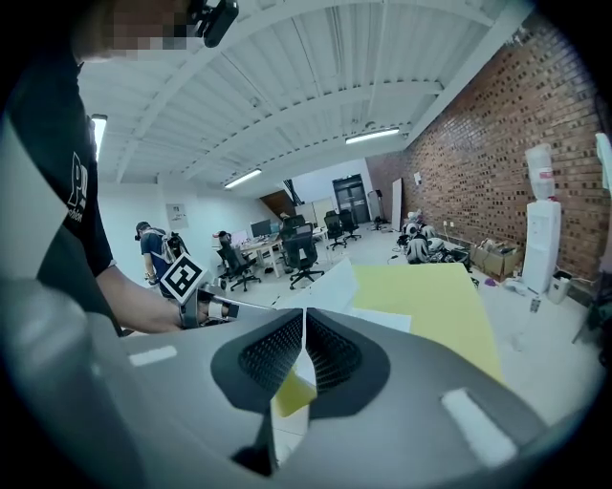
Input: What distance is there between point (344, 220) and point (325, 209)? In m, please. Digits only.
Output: 1.153
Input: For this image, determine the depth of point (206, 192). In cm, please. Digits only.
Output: 352.9
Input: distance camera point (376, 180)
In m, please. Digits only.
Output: 5.584
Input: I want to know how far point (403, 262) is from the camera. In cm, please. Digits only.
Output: 220.1
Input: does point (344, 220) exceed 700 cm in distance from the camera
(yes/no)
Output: no
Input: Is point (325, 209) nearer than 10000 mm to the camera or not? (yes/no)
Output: yes
